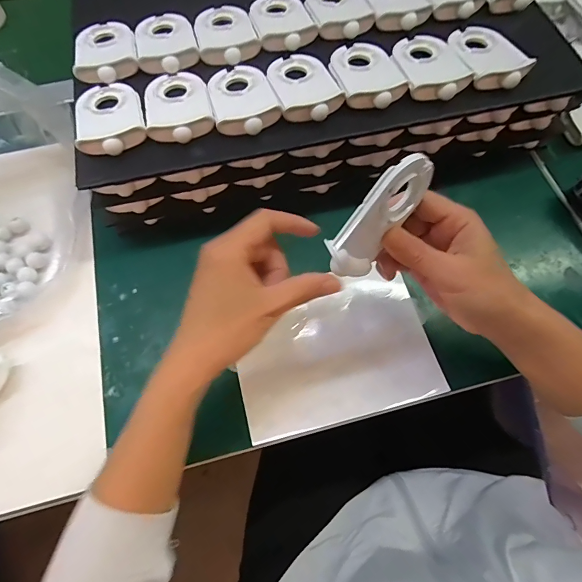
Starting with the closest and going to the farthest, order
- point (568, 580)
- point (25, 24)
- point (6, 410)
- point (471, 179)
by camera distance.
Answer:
point (568, 580) → point (6, 410) → point (471, 179) → point (25, 24)

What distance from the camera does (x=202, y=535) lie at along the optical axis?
1.829 feet

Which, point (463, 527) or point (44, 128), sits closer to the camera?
point (463, 527)

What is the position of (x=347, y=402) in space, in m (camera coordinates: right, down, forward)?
(0.049, 0.096, 0.332)

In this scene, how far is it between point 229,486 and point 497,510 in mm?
374

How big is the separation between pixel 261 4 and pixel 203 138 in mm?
190

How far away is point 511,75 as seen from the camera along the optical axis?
0.350 m

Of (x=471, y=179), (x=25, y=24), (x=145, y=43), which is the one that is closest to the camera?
(x=145, y=43)

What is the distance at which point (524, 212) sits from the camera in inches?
16.46

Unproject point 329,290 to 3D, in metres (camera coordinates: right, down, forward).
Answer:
(0.025, -0.001, 0.252)

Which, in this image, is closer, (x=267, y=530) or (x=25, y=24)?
(x=267, y=530)

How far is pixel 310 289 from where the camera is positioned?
0.252m

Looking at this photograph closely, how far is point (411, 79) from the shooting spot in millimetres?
354

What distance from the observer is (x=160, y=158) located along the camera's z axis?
1.097ft

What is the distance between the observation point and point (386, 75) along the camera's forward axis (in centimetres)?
35.7

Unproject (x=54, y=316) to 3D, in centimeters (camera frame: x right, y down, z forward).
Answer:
(-22.2, 2.4, 36.2)

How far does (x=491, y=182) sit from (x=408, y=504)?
359 millimetres

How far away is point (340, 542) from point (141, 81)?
489 mm

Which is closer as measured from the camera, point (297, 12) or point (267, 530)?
point (297, 12)

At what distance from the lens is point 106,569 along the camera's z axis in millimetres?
240

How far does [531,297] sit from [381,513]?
264mm

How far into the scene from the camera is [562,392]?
29.7 cm

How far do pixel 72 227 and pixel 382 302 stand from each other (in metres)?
0.313
